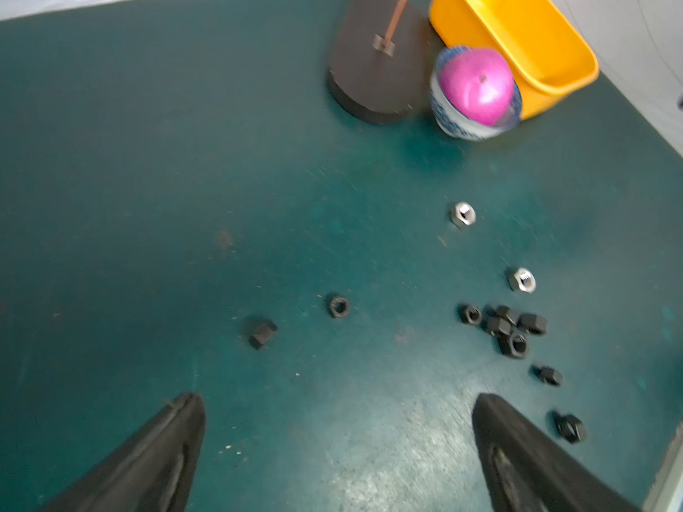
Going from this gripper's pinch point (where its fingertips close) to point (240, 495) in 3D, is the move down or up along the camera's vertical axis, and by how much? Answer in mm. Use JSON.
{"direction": "down", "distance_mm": 112}

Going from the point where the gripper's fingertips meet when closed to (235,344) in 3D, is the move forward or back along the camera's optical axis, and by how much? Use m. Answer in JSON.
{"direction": "forward", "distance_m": 0.140}

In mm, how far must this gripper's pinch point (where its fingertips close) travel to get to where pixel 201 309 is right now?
183

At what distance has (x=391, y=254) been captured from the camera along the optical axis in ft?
0.973

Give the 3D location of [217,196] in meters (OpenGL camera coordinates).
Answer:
(-0.117, 0.053, -0.269)

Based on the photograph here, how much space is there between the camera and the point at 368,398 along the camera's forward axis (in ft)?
0.819

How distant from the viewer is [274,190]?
285 mm

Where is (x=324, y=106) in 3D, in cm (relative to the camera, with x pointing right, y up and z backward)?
(-2.1, 16.4, -33.1)

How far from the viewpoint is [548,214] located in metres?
0.370

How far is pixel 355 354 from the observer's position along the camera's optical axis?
258 millimetres

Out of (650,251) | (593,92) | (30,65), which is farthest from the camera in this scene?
(593,92)

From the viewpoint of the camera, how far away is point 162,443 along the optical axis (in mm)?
75

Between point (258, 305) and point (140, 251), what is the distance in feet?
0.350

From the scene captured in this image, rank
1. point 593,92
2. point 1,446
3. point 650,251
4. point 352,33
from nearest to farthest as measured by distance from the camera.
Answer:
point 1,446
point 352,33
point 650,251
point 593,92

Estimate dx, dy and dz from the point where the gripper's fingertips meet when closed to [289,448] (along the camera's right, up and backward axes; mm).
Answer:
(-40, -91, -128)

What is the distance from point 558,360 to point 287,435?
286 millimetres

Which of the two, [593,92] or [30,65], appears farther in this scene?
[593,92]

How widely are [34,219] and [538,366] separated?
1.559 ft

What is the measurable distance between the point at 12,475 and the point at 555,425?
1.412 feet

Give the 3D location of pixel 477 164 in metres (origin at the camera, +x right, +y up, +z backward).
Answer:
(0.174, 0.110, -0.366)

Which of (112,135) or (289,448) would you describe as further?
(112,135)

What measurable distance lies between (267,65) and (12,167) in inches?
9.96

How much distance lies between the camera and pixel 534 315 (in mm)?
294

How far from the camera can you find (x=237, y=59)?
1.056 feet

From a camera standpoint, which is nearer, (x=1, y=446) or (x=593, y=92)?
(x=1, y=446)

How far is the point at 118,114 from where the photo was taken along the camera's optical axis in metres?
0.269

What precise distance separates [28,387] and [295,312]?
0.187 metres
